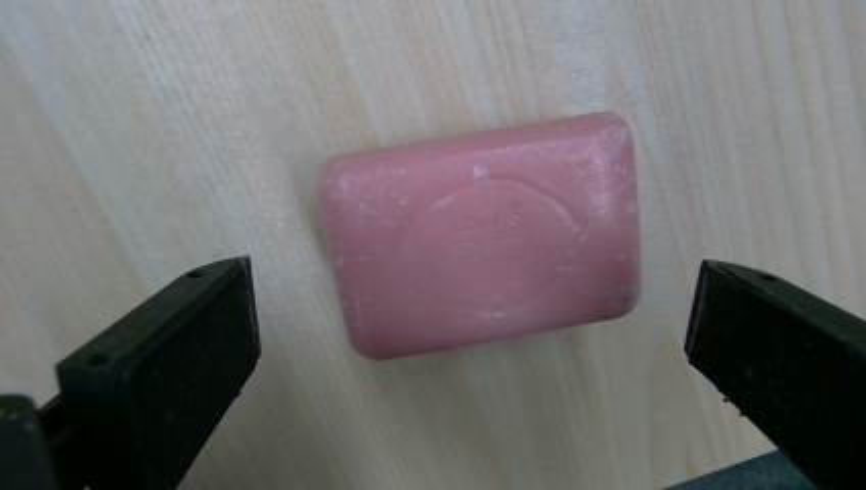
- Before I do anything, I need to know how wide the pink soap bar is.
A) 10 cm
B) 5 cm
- B
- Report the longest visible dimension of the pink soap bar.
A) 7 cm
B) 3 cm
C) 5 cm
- A
